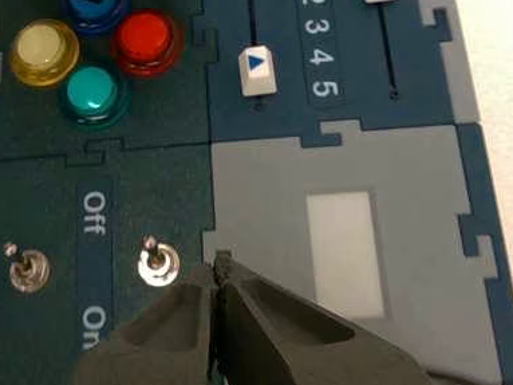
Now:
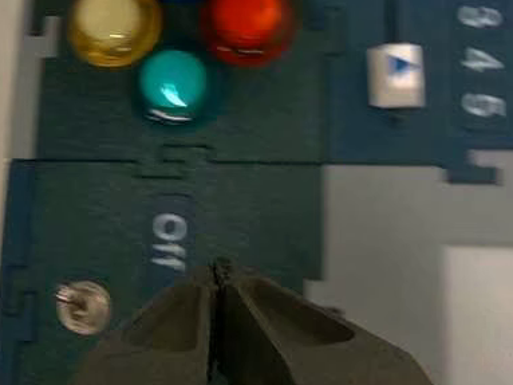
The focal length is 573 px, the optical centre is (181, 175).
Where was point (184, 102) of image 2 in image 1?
[100, 105]
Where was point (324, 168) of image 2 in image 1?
[211, 146]
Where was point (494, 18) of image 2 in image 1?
[324, 26]
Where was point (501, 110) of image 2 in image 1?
[336, 91]
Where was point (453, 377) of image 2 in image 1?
[322, 294]
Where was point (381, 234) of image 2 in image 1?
[257, 191]
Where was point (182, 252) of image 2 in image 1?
[104, 220]
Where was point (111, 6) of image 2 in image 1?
[42, 39]
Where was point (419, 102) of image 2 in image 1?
[274, 88]
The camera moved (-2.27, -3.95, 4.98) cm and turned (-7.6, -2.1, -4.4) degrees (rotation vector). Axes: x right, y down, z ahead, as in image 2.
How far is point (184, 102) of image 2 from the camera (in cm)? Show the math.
In image 1: (100, 105)
Lens distortion: small
Corrected for the turn = (100, 105) rotated by (7.6, 2.1, 4.4) degrees = (128, 21)
Disparity in y = 21 − 102 = -81 px
Pixels from centre = 21 − 175 = -154 px
Depth = (focal length × move down − pixels from centre × move ahead) ÷ disparity = (573 × (-3.95) − (-154) × 4.98) ÷ (-81) = (-2263.35 − (-766.92)) ÷ (-81) = -1496.43 ÷ (-81) = 18.5 cm
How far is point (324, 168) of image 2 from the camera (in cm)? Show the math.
In image 1: (211, 146)
Lens distortion: small
Corrected for the turn = (211, 146) rotated by (7.6, 2.1, 4.4) degrees = (238, 72)
Disparity in y = 72 − 168 = -96 px
Pixels from centre = 72 − 175 = -103 px
Depth = (focal length × move down − pixels from centre × move ahead) ÷ disparity = (573 × (-3.95) − (-103) × 4.98) ÷ (-96) = (-2263.35 − (-512.94)) ÷ (-96) = -1750.41 ÷ (-96) = 18.2 cm
